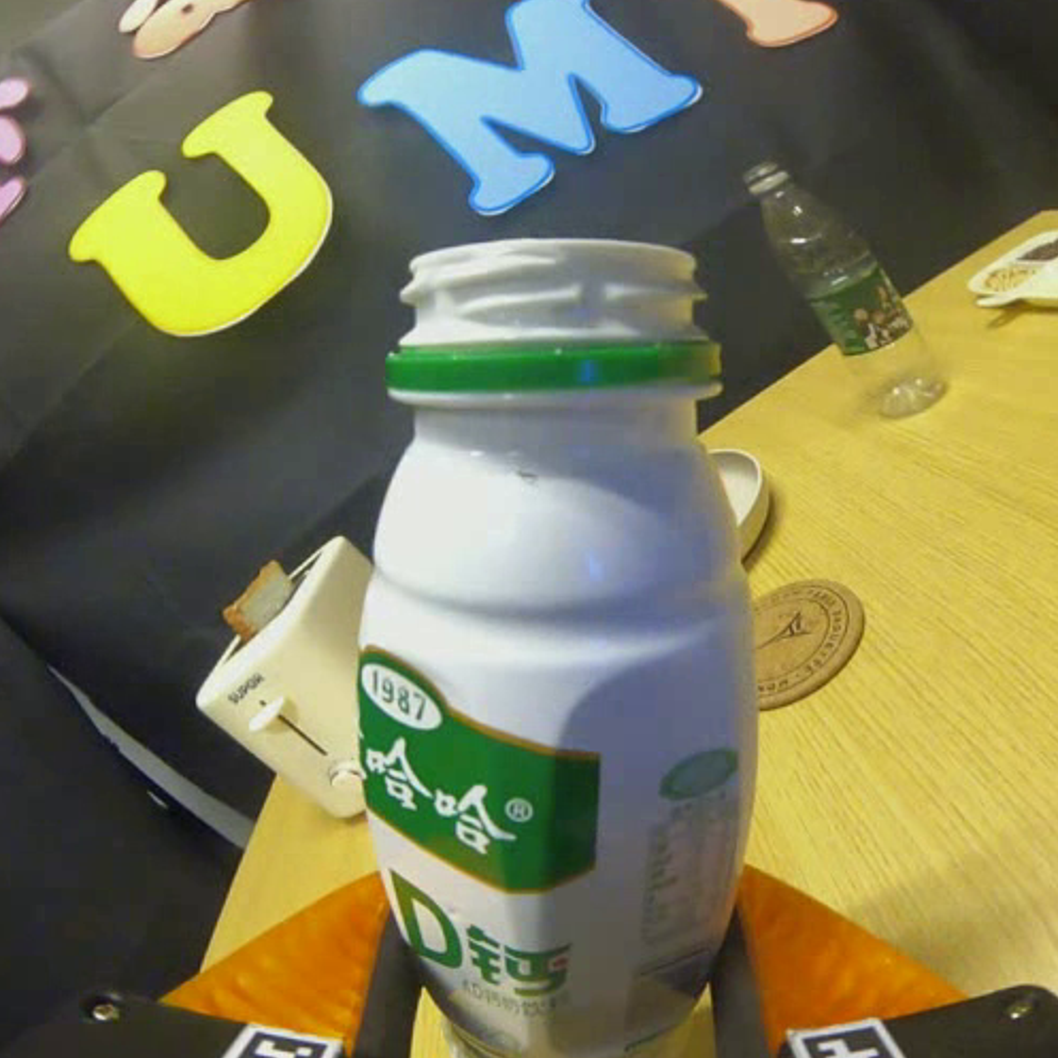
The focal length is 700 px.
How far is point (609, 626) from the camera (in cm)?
7.3
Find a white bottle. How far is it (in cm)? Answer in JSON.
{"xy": [550, 631], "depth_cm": 7.2}
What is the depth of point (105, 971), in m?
0.534
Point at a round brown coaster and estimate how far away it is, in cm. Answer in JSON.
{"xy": [805, 614], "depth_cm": 35.0}
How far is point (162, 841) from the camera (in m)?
0.716
